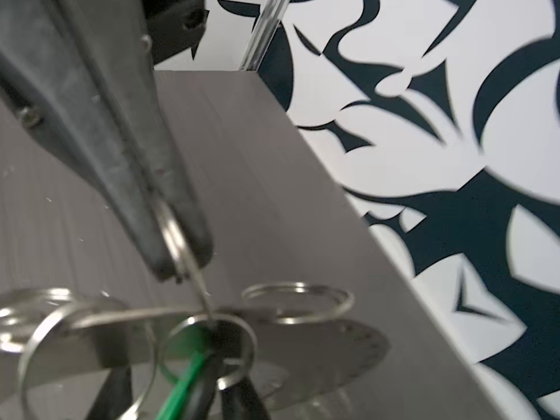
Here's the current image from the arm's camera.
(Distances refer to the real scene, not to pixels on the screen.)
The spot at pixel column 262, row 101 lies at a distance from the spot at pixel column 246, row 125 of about 10.3 centimetres.
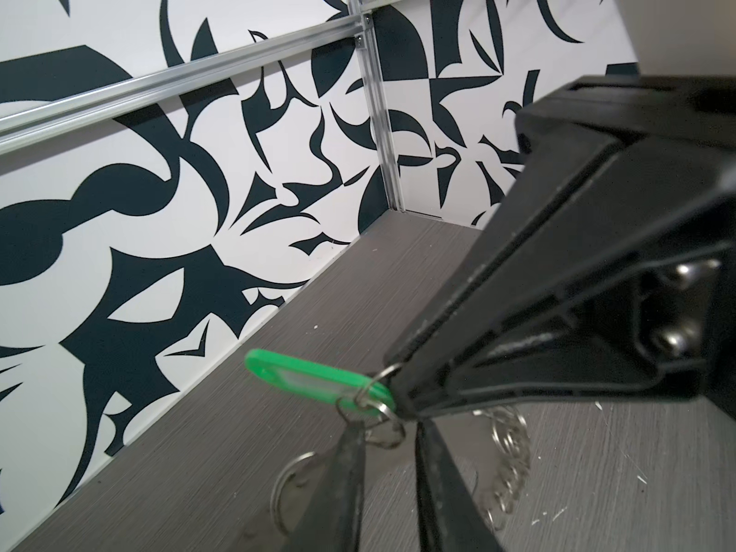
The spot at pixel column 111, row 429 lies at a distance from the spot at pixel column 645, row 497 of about 72.9 centimetres.
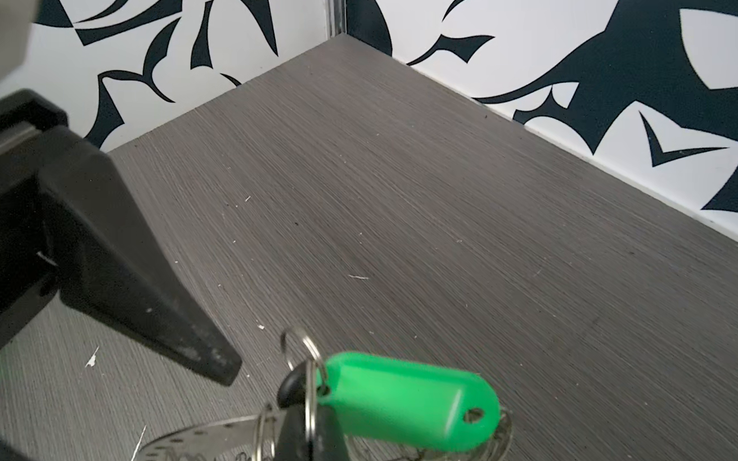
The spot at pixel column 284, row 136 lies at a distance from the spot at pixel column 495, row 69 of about 33.5 centimetres.
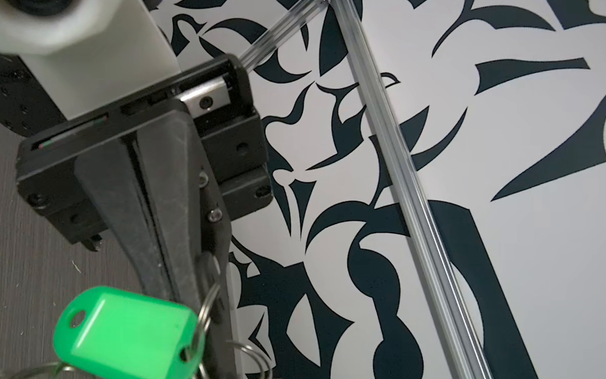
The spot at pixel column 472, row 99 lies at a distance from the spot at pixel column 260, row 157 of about 50.2 centimetres.
